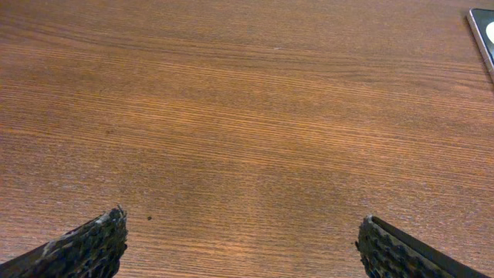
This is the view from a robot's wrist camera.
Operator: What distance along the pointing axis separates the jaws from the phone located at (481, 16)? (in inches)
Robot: 10.3
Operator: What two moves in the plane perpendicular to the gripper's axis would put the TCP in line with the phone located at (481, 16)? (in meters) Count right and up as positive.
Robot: (0.280, 0.073)
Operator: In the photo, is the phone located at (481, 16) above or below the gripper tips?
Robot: above
